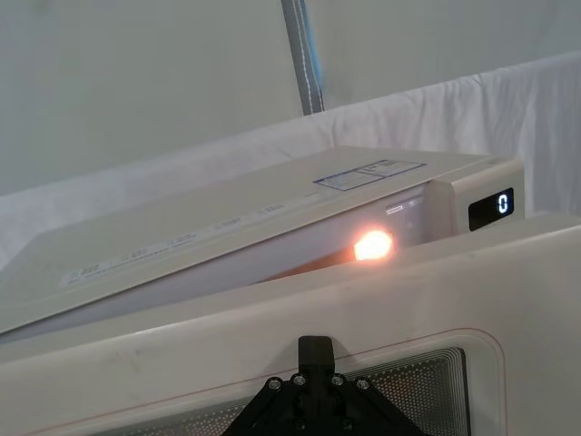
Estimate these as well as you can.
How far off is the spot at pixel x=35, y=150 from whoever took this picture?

About 66.0 cm from the camera.

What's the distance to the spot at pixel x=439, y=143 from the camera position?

Looks like 73.4 cm.

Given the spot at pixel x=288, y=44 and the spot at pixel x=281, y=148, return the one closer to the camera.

The spot at pixel x=281, y=148, it seems.

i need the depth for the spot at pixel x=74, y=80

66.5 cm or so.

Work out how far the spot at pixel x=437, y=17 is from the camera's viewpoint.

It's roughly 89.9 cm from the lens.

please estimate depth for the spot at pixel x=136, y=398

Its depth is about 16.6 cm.

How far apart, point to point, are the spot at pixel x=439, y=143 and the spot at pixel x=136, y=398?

About 71.9 cm, straight-line.

